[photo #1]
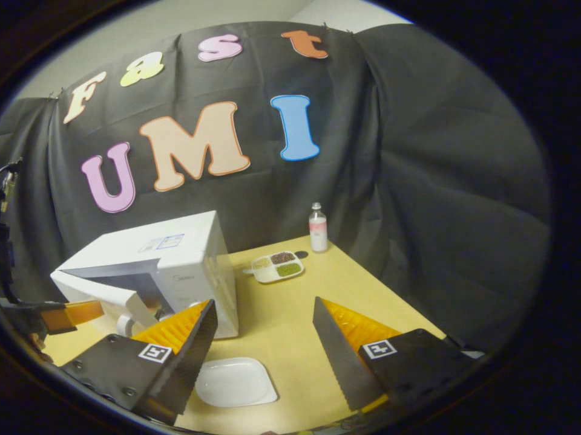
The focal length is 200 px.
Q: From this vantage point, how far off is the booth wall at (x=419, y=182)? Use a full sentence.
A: The booth wall at (x=419, y=182) appears at a camera distance of 68.6 centimeters.
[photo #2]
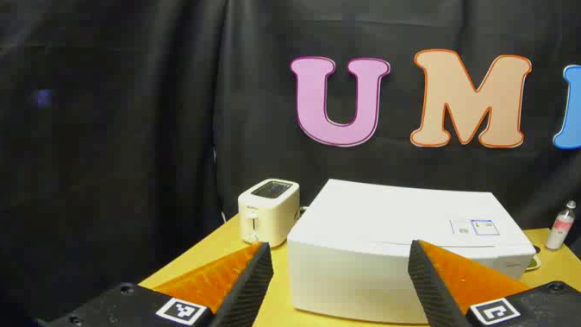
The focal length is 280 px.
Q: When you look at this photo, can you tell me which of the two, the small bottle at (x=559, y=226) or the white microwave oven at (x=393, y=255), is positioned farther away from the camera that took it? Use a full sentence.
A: Between the small bottle at (x=559, y=226) and the white microwave oven at (x=393, y=255), the more distant from the lens is the small bottle.
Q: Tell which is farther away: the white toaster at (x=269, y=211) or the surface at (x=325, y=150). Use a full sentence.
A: Checking the white toaster at (x=269, y=211) against the surface at (x=325, y=150), the farther from the camera turns out to be the surface at (x=325, y=150).
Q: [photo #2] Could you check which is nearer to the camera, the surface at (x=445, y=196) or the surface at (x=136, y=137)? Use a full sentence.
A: Measured from the camera, the closer of the surface at (x=445, y=196) and the surface at (x=136, y=137) is the surface at (x=445, y=196).
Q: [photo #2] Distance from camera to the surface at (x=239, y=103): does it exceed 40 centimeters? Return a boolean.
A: true
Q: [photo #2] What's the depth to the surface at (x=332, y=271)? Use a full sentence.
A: The distance between the lens and the surface at (x=332, y=271) is 38.9 centimeters.
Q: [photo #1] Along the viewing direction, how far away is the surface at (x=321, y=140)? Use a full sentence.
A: From where the picture was taken, the surface at (x=321, y=140) is about 73.4 centimeters away.
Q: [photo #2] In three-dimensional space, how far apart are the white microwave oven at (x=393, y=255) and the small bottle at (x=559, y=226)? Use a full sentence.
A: Measured point to point, the white microwave oven at (x=393, y=255) and the small bottle at (x=559, y=226) are 61.4 centimeters apart.
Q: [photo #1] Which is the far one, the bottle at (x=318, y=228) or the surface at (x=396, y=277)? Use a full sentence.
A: Out of the bottle at (x=318, y=228) and the surface at (x=396, y=277), the one further from the camera is the surface at (x=396, y=277).
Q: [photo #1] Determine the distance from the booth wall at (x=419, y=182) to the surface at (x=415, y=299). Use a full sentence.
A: distance from the booth wall at (x=419, y=182) to the surface at (x=415, y=299) is roughly 67.5 centimeters
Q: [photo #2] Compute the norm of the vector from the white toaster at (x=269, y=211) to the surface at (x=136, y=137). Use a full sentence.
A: The straight-line distance between the white toaster at (x=269, y=211) and the surface at (x=136, y=137) is 44.3 centimeters.
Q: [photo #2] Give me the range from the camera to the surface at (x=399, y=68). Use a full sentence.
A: By my estimate, the surface at (x=399, y=68) is 67.0 centimeters from the camera.
